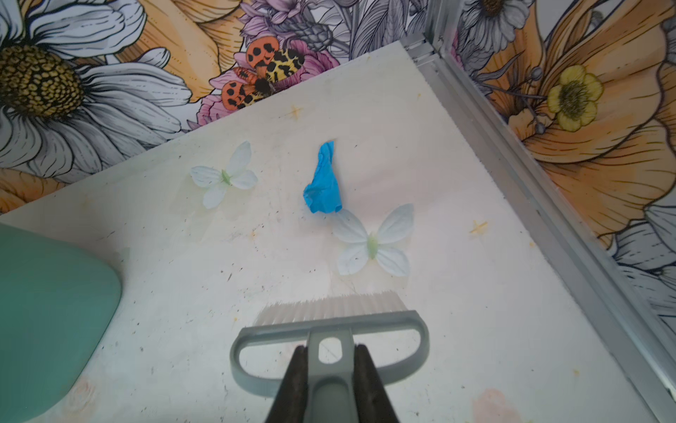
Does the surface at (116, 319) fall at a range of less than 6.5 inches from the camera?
no
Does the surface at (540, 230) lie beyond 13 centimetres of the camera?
yes
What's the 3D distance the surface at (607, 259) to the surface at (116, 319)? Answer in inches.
That's roughly 24.6 inches.
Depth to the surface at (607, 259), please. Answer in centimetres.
Maybe 28.4 centimetres.
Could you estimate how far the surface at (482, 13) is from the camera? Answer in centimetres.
Close to 33.9 centimetres.
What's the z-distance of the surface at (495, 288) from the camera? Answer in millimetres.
Close to 253 millimetres.
